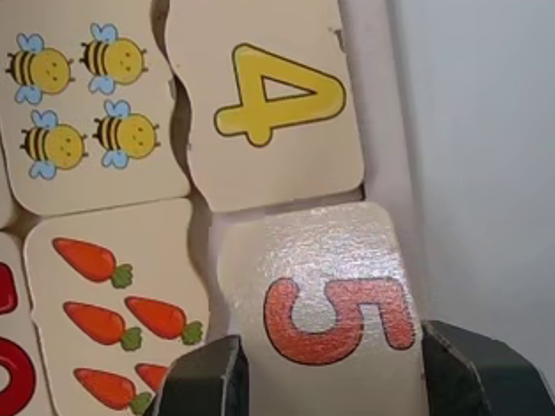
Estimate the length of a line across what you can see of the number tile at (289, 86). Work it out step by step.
True span ≈ 2.5 cm
Opposite edges: (191, 101), (349, 77)
Span in pixels = √((349 − 191)² + (101 − 77)²) = 160 px
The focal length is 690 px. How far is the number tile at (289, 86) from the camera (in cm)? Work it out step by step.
Distance = focal length × true span ÷ span in pixels = 690 × 2.5 ÷ 160 = 10.8 cm
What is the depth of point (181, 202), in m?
0.112
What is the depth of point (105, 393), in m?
0.116
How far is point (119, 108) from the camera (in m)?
0.109
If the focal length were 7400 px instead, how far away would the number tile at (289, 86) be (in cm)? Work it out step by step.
Distance = focal length × true span ÷ span in pixels = 7400 × 2.5 ÷ 160 = 115.6 cm
